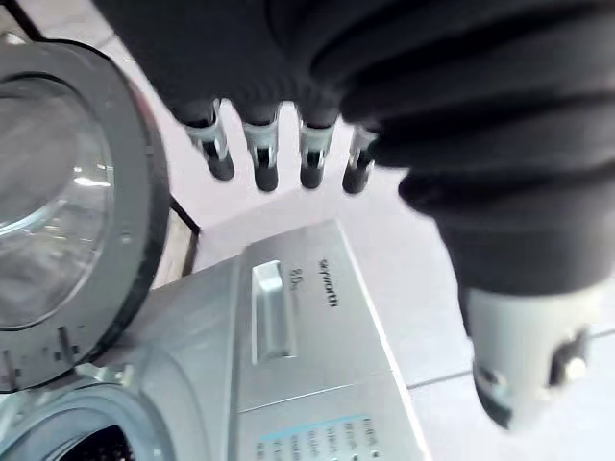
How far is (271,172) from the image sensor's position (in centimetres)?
19.9

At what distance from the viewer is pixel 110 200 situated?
11.87 inches

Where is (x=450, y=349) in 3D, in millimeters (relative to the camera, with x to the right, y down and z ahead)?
(342, 275, 729)

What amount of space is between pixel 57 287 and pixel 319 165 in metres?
0.300

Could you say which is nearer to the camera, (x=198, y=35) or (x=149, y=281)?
(x=198, y=35)

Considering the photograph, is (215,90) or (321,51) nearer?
(321,51)

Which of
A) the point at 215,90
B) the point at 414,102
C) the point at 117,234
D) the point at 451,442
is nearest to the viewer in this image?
the point at 414,102

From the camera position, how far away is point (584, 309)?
0.084 meters

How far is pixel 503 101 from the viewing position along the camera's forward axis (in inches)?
2.12

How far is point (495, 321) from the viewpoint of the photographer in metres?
0.084

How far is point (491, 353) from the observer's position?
0.349 feet

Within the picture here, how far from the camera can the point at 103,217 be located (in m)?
0.300

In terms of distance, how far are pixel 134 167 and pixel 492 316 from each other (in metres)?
0.336

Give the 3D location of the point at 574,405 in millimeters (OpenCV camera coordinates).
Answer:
(518, 330, 569)

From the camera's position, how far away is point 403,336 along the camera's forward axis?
0.794 m

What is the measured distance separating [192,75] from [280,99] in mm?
25

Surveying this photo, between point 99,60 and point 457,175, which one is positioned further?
point 99,60

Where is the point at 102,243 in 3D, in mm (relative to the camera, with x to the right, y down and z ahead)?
(-215, 4, 296)

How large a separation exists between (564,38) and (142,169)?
0.337 metres

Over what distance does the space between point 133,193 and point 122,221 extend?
30 mm

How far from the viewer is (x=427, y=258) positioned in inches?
37.58

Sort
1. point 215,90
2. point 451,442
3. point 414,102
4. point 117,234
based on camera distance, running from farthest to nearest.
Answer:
point 451,442, point 117,234, point 215,90, point 414,102

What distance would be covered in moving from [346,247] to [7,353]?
14.49 inches
